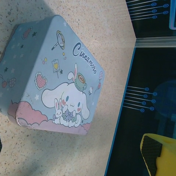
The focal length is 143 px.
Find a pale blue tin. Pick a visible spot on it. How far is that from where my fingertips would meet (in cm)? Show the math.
Where the fingertips would meet: pixel (69, 140), depth ≈ 9.3 cm
Pale blue tin: pixel (56, 77), depth ≈ 17.2 cm
Ahead = object depth - fingertip depth = 17.2 - 9.3 = 7.9 cm
Right of the fingertips ≈ -1.4 cm
Down from the fingertips ≈ -4.7 cm
Distance = √(ahead² + right² + down²) = √(7.9² + (-1.4)² + (-4.7)²) = 9.3 cm
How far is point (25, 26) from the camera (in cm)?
18.0
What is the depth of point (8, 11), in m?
0.188
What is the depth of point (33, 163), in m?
0.270
